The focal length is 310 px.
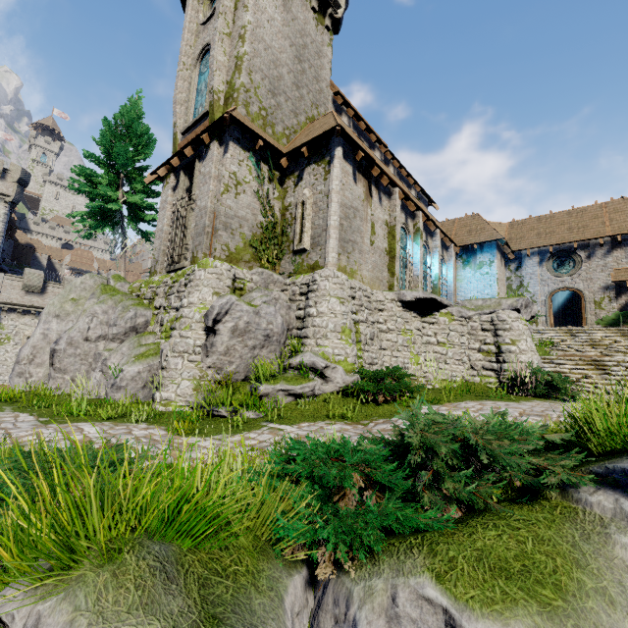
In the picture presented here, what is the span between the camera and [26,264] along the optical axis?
62250mm

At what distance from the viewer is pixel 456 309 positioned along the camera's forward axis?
1449 centimetres

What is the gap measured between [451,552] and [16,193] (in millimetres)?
47993

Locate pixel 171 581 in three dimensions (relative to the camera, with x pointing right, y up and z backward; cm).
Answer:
(-93, -174, -204)

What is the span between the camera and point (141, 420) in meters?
7.51

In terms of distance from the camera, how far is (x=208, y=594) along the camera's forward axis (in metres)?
2.17

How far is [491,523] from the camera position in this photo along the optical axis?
309cm

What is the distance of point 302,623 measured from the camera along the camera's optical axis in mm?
2713

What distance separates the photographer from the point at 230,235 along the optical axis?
40.4 ft

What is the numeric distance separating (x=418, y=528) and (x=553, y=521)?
1.31m

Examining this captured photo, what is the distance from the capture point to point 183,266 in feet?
43.1

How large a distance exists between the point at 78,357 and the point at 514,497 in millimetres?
13903

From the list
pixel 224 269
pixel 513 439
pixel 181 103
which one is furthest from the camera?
pixel 181 103

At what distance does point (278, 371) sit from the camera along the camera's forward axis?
9414mm

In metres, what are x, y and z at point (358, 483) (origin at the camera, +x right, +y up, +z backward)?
(0.51, -1.94, -3.60)

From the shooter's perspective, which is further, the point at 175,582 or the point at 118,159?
the point at 118,159

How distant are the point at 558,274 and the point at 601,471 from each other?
23859 millimetres

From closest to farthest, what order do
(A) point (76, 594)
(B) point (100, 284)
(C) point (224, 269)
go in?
1. (A) point (76, 594)
2. (C) point (224, 269)
3. (B) point (100, 284)

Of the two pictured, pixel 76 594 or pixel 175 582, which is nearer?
pixel 76 594

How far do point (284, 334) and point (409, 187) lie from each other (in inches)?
828

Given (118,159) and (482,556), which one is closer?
(482,556)

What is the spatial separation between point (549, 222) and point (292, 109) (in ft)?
67.8

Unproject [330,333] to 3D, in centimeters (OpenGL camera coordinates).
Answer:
(53, -63, -1031)
